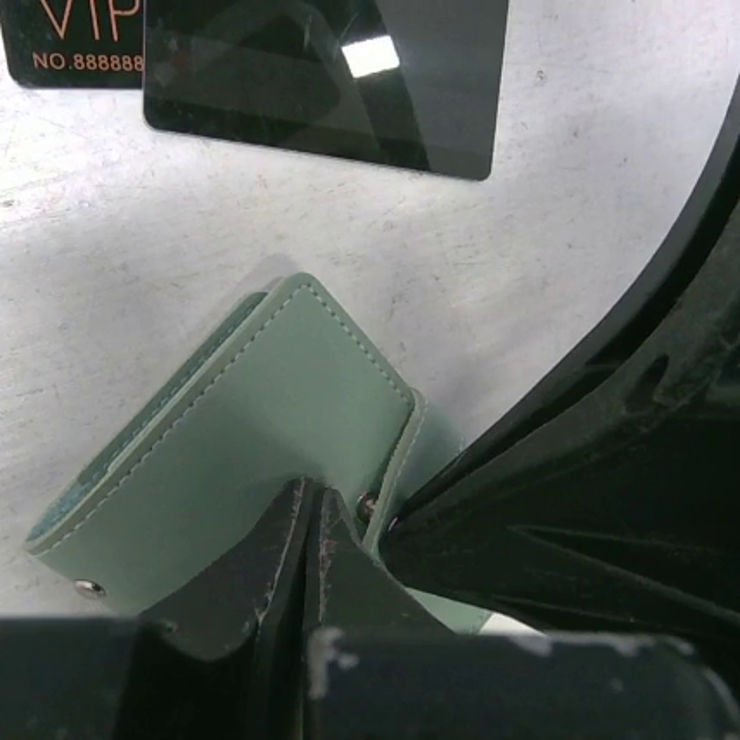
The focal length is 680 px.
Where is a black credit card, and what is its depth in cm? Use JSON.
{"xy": [64, 44], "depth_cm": 12.5}
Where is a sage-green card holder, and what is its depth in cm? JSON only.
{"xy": [287, 396], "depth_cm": 14.5}
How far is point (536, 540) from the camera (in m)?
0.121
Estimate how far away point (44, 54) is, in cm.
12.4
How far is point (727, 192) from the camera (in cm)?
9.8
